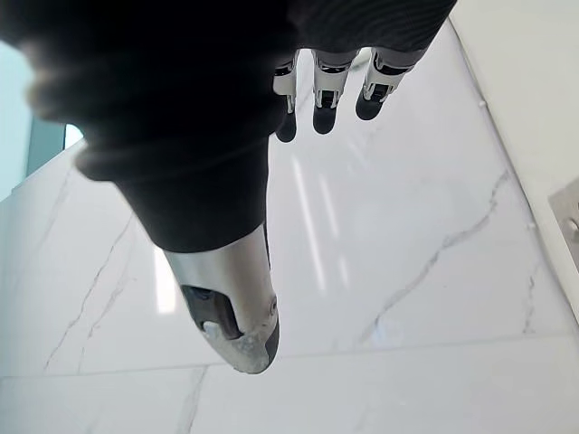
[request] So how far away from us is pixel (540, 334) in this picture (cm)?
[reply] 38.1 centimetres
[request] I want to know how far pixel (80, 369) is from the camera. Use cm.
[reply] 84.9 centimetres
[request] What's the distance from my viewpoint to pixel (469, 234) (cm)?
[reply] 44.7 centimetres
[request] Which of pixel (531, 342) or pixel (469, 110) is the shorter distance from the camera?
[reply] pixel (531, 342)
